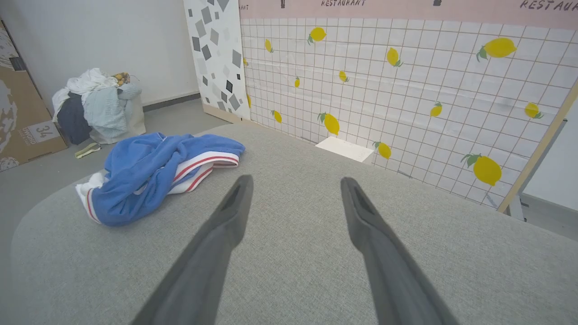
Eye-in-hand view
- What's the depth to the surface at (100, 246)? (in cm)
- approx. 26.6 centimeters
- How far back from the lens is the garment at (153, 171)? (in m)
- approx. 0.307 meters
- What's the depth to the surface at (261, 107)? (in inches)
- approx. 48.6 inches
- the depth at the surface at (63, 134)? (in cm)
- approx. 129.5 centimeters
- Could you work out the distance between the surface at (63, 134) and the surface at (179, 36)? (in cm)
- approx. 102.4 centimeters
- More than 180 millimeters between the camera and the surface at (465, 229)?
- yes
